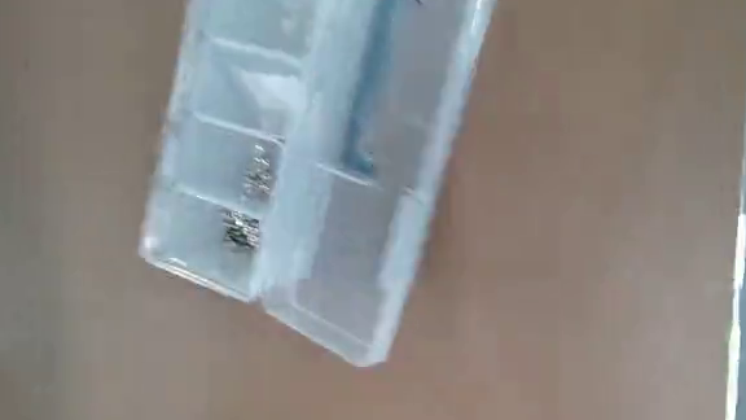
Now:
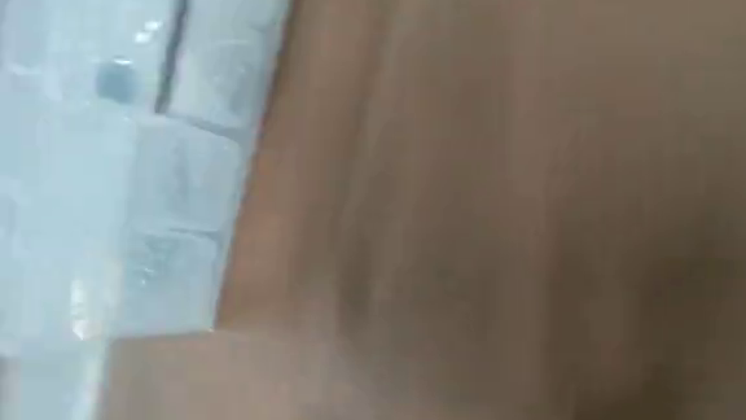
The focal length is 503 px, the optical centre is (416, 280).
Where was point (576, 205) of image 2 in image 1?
[546, 216]
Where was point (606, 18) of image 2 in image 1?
[560, 135]
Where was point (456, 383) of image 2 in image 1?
[488, 296]
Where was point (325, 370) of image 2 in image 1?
[405, 297]
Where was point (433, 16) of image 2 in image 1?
[469, 111]
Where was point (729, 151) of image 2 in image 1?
[606, 199]
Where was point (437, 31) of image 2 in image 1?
[471, 120]
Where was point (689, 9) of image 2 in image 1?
[593, 139]
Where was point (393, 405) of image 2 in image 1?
[451, 310]
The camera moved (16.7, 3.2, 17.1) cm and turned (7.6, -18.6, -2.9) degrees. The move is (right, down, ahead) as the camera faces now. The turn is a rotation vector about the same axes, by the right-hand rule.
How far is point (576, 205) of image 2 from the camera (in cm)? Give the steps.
Match in image 1: (546, 216)
Lens distortion: small
Without the rotation = (546, 216) rotated by (-7.6, 18.6, 2.9) degrees = (744, 291)
Disparity in x = 744 − 576 = 168 px
Pixels from centre = 744 − 416 = 328 px
Depth = (focal length × move right − pixels from centre × move ahead) ÷ disparity = (503 × 16.7 − 328 × 17.1) ÷ 168 = (8400.1 − 5608.8) ÷ 168 = 2791.3 ÷ 168 = 16.6 cm
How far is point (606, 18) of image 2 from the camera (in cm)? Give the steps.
Match in image 1: (560, 135)
Lens distortion: small
Without the rotation = (560, 135) rotated by (-7.6, 18.6, 2.9) degrees = (761, 201)
Disparity in y = 201 − 18 = 183 px
Pixels from centre = 201 − 280 = -79 px
Depth = (focal length × move down − pixels from centre × move ahead) ÷ disparity = (503 × 3.2 − (-79) × 17.1) ÷ 183 = (1609.6 − (-1350.9)) ÷ 183 = 2960.5 ÷ 183 = 16.2 cm
